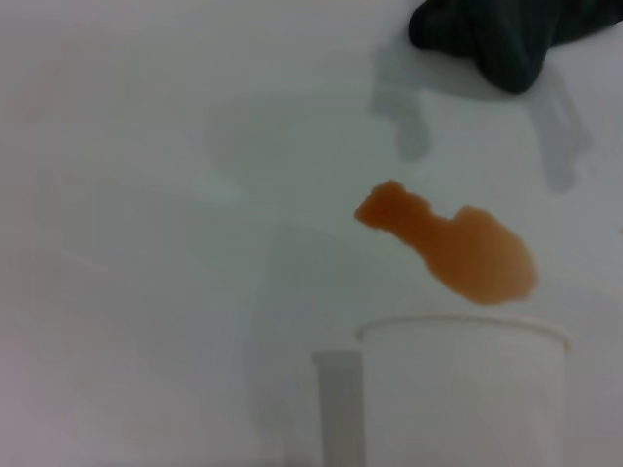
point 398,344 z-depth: 23.7 cm
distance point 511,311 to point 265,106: 14.9 cm
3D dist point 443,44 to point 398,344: 16.4 cm
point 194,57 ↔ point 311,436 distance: 19.7 cm
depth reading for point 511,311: 24.7 cm
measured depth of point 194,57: 30.9 cm
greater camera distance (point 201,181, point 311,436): point 201,181
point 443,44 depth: 31.2 cm
